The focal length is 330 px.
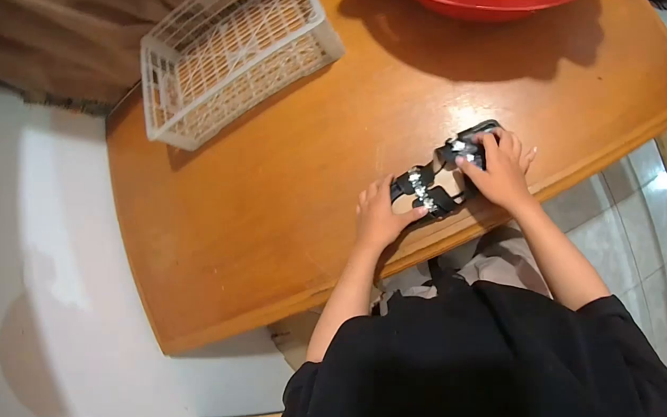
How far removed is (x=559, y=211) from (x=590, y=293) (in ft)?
3.512

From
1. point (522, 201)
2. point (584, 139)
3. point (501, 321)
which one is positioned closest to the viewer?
point (501, 321)

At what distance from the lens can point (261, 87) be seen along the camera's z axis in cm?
64.6

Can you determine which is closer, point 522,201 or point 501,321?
point 501,321

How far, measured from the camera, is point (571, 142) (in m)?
0.459

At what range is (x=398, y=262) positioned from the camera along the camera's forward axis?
0.573m

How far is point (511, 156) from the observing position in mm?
436

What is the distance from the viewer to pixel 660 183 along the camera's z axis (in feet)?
2.834

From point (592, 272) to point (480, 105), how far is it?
0.351 meters

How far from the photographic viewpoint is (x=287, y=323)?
1326 mm

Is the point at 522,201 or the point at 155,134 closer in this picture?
the point at 522,201

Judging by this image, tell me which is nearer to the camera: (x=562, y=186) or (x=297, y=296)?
(x=562, y=186)

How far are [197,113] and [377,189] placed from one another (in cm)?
47.4

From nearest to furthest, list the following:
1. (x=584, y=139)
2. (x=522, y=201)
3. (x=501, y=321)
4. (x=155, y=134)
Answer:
(x=501, y=321) → (x=522, y=201) → (x=584, y=139) → (x=155, y=134)

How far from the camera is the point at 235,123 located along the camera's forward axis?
0.691 metres

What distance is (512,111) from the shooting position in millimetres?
504

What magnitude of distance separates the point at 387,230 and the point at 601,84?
0.500 metres

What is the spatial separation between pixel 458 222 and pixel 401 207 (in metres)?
0.106

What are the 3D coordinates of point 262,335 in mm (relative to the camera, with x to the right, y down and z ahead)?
(-323, 542, 1314)

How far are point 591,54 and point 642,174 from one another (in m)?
0.970

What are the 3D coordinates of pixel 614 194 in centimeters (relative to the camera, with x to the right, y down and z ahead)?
(114.5, -4.4, 98.1)

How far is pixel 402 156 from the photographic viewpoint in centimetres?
57.4

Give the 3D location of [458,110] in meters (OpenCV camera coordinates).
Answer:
(0.222, -0.178, 0.541)
